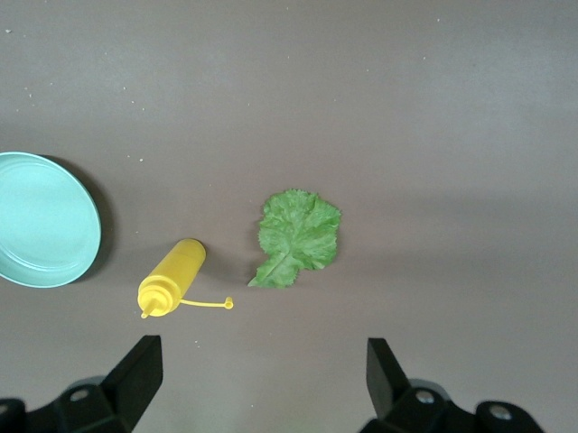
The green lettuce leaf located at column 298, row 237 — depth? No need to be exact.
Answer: ~50 centimeters
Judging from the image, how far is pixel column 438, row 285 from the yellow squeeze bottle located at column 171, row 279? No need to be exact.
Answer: ~38 centimeters
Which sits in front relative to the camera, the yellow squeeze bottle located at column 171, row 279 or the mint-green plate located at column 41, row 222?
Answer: the yellow squeeze bottle
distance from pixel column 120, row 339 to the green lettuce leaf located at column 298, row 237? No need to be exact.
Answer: ~34 centimeters
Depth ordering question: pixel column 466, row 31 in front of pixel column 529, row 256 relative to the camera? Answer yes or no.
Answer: yes
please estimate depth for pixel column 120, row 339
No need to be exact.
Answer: ~57 centimeters
